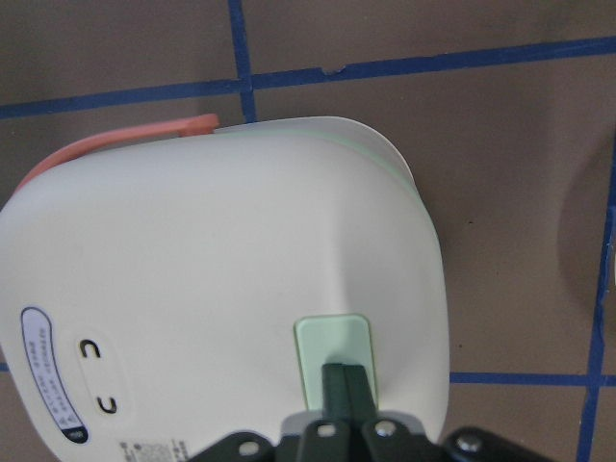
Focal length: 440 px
Measured from the camera, the spot at (307, 53) is 296 millimetres away.
A straight line from the spot at (167, 365) to the spot at (408, 139) would be 213 millimetres long.
Seen from the camera, of the spot at (373, 94) and the spot at (167, 365) the further one is the spot at (373, 94).
Between the spot at (23, 312) and the spot at (429, 53), the one closer to the camera is the spot at (23, 312).
From where the picture was taken, the spot at (115, 357) is about 167 millimetres away.
The spot at (408, 139) appears at a camera distance of 302 millimetres.
As the crow flies, the spot at (115, 357) to the spot at (23, 312) is 39 millimetres.
